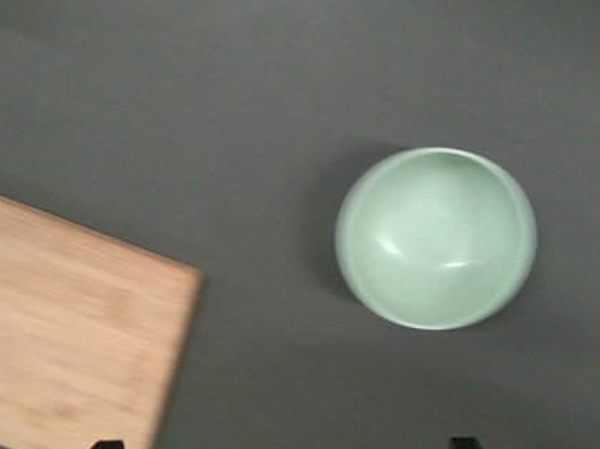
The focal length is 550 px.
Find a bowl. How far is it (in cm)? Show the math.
Position in the image: (435, 225)
Endpoints: (435, 148), (435, 328)
Apparent span = 328 - 148 = 180 px
Physical span: about 13.4 cm
Distance from the camera = focal length * physical span / apparent span = 550 * 13.4 / 180 = 40.9 cm
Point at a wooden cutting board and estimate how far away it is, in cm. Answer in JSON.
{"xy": [24, 330], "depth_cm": 49.4}
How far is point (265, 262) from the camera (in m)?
0.469
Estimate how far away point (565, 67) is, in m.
0.407
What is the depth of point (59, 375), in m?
0.503
